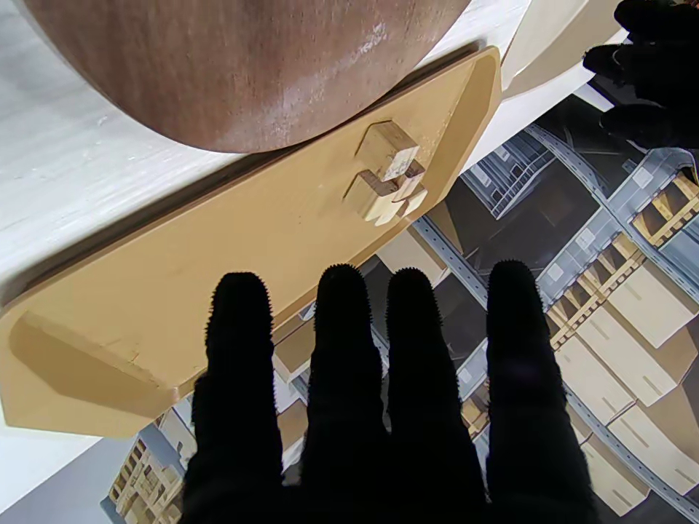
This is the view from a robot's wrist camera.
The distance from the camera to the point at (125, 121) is 140 millimetres.
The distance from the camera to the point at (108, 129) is 138 millimetres.
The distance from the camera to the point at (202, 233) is 215 millimetres.
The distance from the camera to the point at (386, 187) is 298 millimetres.
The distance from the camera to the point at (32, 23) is 102 millimetres.
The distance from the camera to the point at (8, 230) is 141 millimetres.
